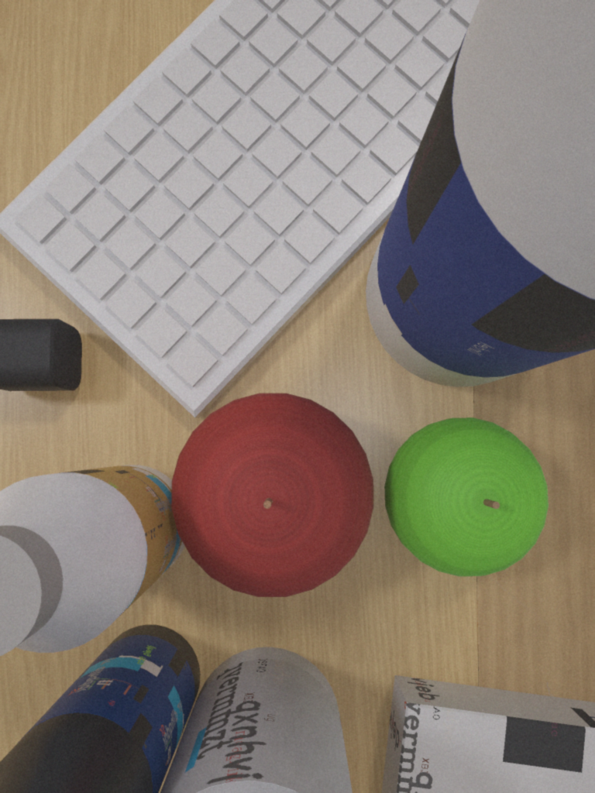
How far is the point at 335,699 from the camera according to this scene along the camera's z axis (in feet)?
0.86

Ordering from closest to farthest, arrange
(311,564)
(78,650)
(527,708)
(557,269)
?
(557,269), (311,564), (527,708), (78,650)

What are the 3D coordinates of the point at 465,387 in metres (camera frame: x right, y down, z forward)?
(0.079, -0.004, 0.275)

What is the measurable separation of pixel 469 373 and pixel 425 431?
0.03 metres

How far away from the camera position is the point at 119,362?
0.906 feet

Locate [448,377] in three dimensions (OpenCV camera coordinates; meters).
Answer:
(0.064, -0.008, 0.251)

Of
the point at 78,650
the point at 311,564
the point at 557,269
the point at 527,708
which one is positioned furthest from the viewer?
the point at 78,650

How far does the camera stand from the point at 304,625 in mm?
266

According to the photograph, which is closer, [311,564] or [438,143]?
[438,143]

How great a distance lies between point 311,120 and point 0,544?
0.22m

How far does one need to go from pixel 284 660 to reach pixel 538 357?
16.5cm

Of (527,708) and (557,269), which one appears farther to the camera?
(527,708)

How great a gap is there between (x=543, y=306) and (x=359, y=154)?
0.16 metres

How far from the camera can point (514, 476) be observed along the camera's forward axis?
215 mm

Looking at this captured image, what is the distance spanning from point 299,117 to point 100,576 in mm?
213

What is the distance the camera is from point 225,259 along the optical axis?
0.860 feet

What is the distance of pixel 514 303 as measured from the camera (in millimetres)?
142

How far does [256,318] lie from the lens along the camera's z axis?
0.26 meters

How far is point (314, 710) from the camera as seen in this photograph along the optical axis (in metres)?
0.22

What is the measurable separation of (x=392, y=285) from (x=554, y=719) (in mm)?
186

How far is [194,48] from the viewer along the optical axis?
10.72 inches

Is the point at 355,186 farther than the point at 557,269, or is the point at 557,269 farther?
the point at 355,186

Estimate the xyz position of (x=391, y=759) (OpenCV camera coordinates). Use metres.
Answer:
(0.040, 0.154, 0.248)
